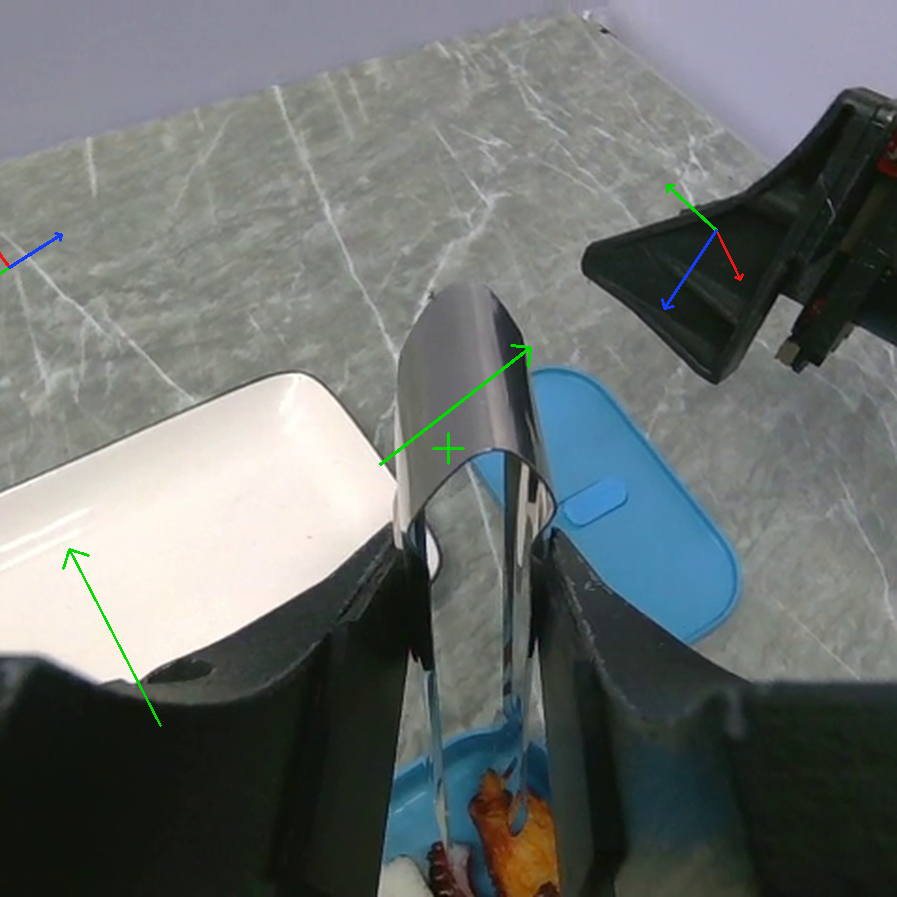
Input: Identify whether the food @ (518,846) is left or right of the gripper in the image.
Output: For the food @ (518,846), it's right.
